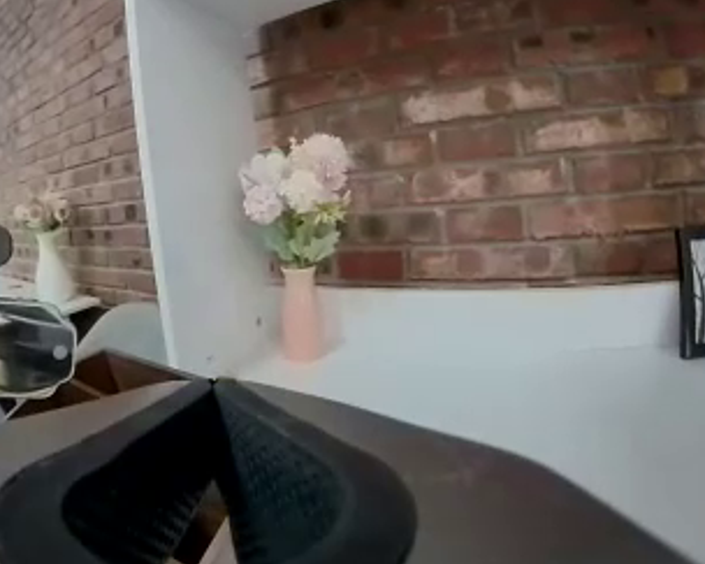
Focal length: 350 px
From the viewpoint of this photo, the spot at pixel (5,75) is 70.4 centimetres away.
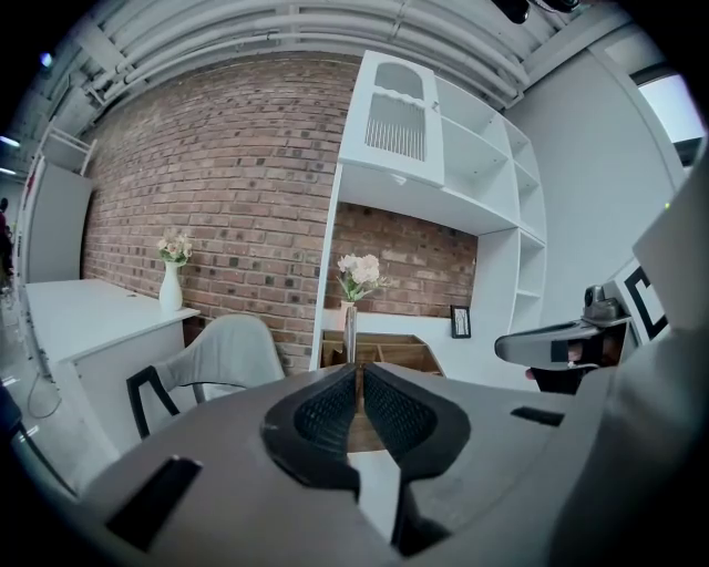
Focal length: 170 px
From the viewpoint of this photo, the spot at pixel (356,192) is 52.6 centimetres away.
